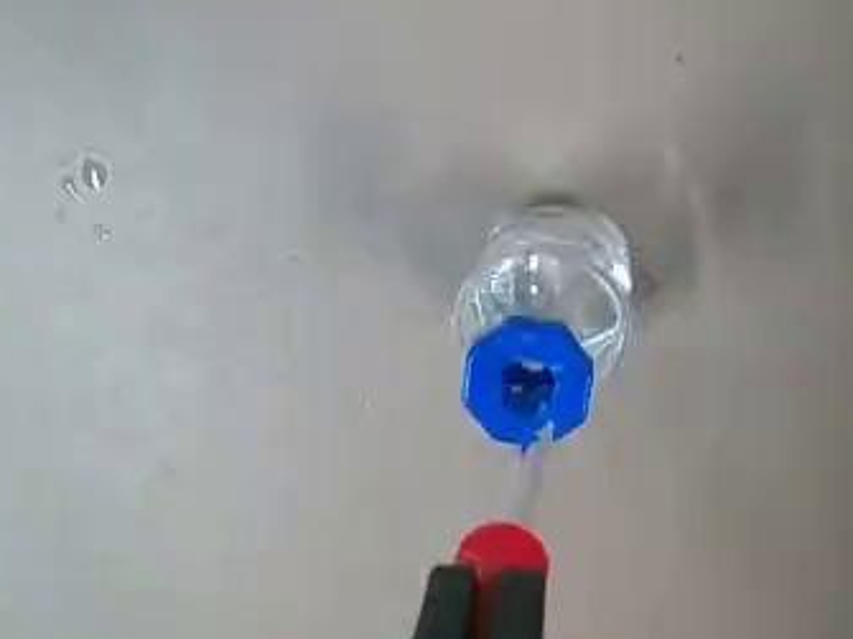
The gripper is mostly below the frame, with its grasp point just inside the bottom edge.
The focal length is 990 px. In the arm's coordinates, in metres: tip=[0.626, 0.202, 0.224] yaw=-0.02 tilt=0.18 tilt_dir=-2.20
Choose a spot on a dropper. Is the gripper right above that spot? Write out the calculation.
Dropper: at (505, 548)
Spot straight below the gripper: (556, 369)
Gap right in the image ≈ 0.002 m
Gap up in the image ≈ 0.011 m, after correcting for the viewing angle (in raw pixels, the point is below the landing spot)
Image right, in the arm's axes = (cos(yaw), sin(yaw)) = (cos(-0.02), sin(-0.02)) = (1.000, -0.020)
Image up, in the arm's axes = (-sin(yaw), cos(yaw)) = (0.020, 1.000)
Move = gap right × image right + gap up × image up = 0.002 × (1.000, -0.020) + 0.011 × (0.020, 1.000) = (0.002, 0.011) m
New position = tip + move = (0.626, 0.202) + (0.002, 0.011) = (0.628, 0.213) m
Distance to move = √(0.002² + 0.011²) = 0.011 m
Lined up (within 0.02 m)? 0.011 < 0.02, so yes
